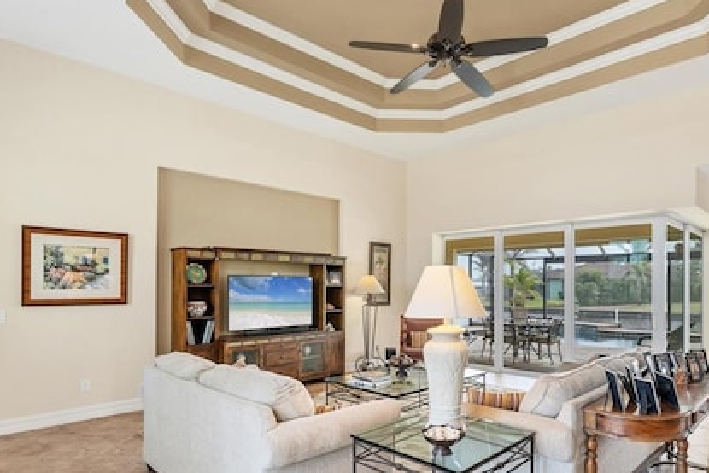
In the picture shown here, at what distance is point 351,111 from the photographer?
6.52 metres

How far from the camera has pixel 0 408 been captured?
14.6ft

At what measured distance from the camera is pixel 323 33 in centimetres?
535

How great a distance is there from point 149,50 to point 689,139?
5509 millimetres

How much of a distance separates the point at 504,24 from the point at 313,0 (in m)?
1.90

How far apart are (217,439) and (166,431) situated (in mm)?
744

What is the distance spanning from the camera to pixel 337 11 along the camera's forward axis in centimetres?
489

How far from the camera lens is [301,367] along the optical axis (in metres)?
6.05

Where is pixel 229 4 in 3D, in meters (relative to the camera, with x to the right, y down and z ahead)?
(-1.15, -2.22, 5.02)

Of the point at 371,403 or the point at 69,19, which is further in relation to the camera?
the point at 69,19

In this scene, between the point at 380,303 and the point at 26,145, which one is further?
the point at 380,303

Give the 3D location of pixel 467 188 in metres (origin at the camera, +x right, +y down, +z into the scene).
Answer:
(1.73, -0.70, 7.05)

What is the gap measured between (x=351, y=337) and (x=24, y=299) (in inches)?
151

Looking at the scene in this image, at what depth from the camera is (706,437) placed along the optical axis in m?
3.60

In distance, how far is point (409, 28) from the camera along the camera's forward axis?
199 inches

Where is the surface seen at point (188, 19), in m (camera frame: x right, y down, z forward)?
(-1.48, -1.98, 4.85)

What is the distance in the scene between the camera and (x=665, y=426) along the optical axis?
204 centimetres

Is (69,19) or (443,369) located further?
(69,19)

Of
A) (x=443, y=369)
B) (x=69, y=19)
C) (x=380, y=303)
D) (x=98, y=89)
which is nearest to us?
(x=443, y=369)

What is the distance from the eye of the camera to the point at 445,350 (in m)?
2.28

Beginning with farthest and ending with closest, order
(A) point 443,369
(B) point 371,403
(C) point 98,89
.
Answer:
(C) point 98,89
(B) point 371,403
(A) point 443,369

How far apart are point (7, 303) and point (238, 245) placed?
237 cm

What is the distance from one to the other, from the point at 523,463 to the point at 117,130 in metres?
4.98
